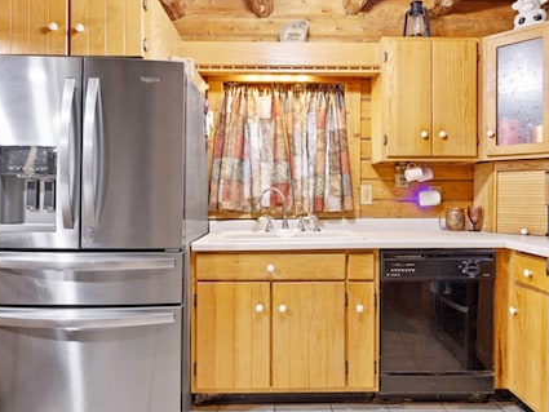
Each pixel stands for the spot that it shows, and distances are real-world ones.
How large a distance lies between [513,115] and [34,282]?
267 centimetres

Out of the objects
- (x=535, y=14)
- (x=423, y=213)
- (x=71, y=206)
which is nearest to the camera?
(x=71, y=206)

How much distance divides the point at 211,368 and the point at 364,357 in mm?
809

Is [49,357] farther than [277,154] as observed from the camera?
No

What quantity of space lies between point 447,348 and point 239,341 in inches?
43.5

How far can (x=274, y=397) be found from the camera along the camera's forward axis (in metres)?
2.38

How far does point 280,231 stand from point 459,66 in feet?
4.90

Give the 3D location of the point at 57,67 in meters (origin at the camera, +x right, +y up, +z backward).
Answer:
(-0.99, 0.63, -1.99)

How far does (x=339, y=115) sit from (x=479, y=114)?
87cm

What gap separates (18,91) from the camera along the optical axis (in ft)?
6.59

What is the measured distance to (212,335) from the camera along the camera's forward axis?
227 centimetres

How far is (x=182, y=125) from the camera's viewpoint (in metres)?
2.04

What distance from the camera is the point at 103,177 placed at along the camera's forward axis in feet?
6.50

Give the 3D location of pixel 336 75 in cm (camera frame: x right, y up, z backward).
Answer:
(41, 85, -278)

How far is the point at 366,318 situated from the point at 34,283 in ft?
5.32

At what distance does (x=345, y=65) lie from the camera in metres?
2.67

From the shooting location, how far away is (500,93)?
8.17 feet

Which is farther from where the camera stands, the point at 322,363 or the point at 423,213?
the point at 423,213

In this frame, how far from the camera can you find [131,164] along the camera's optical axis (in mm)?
2003

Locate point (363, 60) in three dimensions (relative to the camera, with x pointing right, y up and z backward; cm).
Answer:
(56, 92, -267)

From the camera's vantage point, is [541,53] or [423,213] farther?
[423,213]

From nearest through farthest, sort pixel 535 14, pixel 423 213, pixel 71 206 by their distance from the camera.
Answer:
pixel 71 206
pixel 535 14
pixel 423 213

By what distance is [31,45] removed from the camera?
6.99 feet
